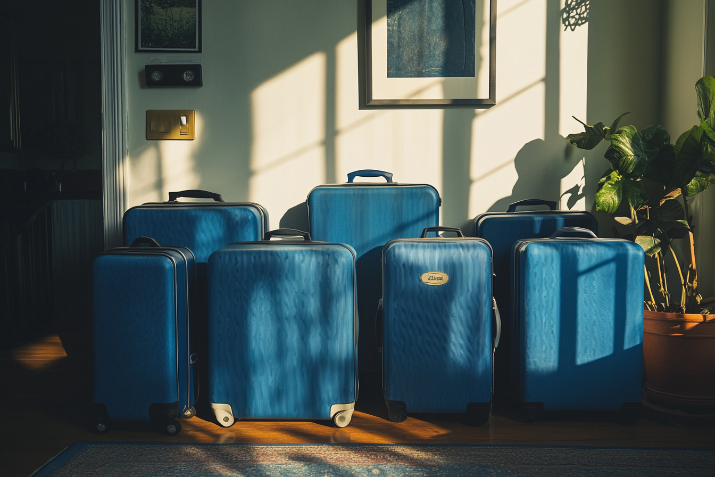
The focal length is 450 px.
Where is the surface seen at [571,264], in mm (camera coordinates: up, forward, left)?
(-82, 1449, -683)

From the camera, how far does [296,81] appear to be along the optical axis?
202 centimetres

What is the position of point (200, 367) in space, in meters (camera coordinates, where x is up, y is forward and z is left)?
(-0.48, 1.70, 0.59)

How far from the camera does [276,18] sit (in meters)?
2.01

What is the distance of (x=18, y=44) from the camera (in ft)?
14.9

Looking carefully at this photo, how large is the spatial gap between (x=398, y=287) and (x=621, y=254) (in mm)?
722

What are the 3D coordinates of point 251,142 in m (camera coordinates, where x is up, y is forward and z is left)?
(0.43, 2.03, 0.47)

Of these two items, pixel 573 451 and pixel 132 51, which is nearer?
pixel 573 451

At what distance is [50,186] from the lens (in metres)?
4.34

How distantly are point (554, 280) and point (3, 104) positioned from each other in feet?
16.9

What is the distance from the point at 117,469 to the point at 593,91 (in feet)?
7.37

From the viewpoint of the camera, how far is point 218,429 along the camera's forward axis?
58.5 inches

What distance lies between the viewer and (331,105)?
2020 mm

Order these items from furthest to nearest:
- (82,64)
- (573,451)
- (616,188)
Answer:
(82,64)
(616,188)
(573,451)

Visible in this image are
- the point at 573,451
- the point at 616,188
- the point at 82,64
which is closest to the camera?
the point at 573,451

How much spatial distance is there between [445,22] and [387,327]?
135cm

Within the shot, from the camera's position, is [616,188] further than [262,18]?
No

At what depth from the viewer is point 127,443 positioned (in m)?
1.38

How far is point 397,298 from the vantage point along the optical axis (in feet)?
4.79

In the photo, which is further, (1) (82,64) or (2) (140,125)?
(1) (82,64)

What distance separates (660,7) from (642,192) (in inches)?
38.2

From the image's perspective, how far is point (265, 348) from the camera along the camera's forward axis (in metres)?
1.43

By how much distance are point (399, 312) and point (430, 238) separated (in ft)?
0.85
